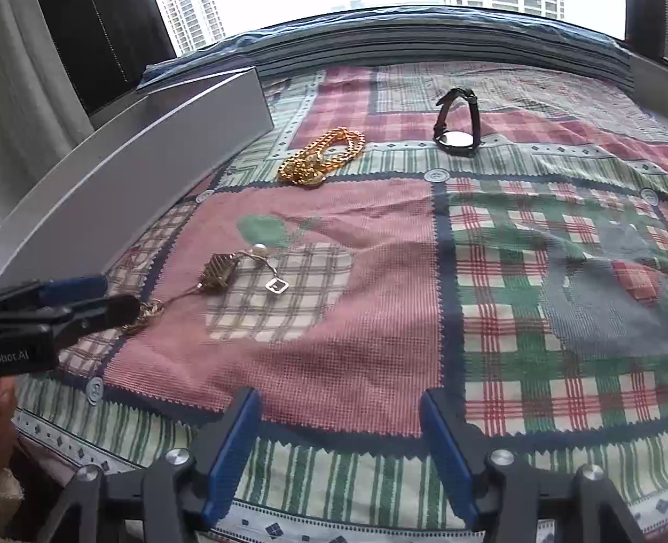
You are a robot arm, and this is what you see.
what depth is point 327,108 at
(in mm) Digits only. 454
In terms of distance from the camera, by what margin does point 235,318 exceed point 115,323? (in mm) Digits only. 63
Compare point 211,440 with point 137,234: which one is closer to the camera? point 211,440
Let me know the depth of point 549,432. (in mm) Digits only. 126
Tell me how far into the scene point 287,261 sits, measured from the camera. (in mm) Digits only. 245
